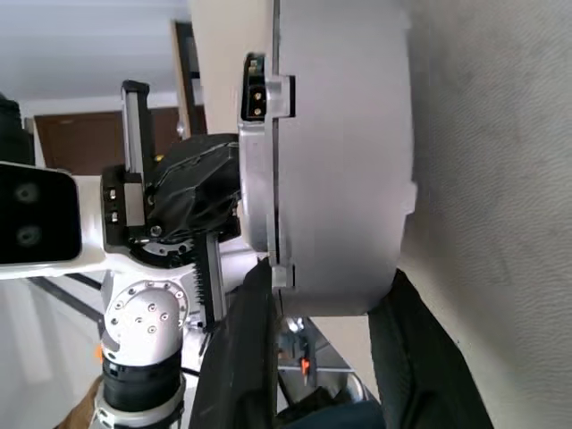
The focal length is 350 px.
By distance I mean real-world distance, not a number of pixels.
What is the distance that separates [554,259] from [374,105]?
0.200 ft

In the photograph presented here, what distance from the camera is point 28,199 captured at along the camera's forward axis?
14.3 centimetres

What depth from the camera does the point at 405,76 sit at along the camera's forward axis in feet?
0.206

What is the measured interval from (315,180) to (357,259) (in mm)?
18

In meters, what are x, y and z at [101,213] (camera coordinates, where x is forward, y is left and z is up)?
(0.164, 0.086, -0.001)

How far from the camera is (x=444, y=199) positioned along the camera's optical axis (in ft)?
0.368

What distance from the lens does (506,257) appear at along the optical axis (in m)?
0.095

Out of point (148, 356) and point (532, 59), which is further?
point (148, 356)

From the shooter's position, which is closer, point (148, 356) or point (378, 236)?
point (378, 236)

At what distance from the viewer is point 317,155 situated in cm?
6.3

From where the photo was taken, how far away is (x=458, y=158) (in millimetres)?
104

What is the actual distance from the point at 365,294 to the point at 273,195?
0.093 ft

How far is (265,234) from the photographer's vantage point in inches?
2.76

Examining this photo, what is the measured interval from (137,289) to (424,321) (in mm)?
199

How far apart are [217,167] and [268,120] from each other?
65mm

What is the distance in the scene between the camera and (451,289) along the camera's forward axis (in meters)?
0.115

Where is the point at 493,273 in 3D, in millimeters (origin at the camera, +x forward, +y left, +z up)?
(99, -60, -18)

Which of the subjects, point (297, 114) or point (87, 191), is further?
point (87, 191)

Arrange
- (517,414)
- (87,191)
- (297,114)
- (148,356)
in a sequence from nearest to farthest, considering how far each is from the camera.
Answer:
(297,114)
(517,414)
(87,191)
(148,356)

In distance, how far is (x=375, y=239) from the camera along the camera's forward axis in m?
0.066

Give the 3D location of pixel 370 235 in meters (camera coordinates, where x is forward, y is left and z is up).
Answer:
(0.066, -0.016, -0.004)

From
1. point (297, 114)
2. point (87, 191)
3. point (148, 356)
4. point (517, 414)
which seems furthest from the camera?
point (148, 356)

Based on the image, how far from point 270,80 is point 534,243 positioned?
76mm
